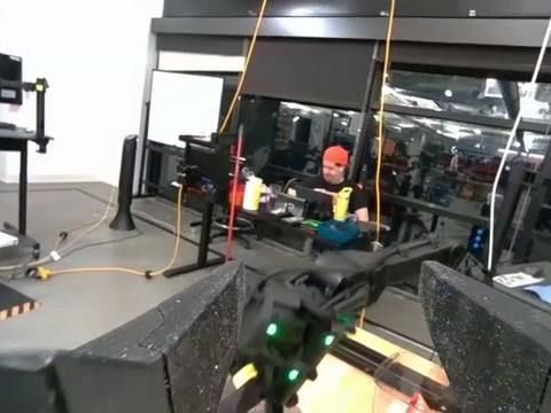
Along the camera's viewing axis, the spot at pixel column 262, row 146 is 3.85 metres out.
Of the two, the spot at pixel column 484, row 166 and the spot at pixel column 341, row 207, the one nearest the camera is the spot at pixel column 341, row 207.
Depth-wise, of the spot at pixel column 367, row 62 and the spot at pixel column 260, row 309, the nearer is the spot at pixel column 260, row 309.
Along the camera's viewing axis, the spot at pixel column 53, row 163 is 4.42 metres out.
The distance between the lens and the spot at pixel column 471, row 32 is 2.78 metres.
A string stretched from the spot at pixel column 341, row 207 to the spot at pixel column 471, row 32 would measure 1.74 metres.
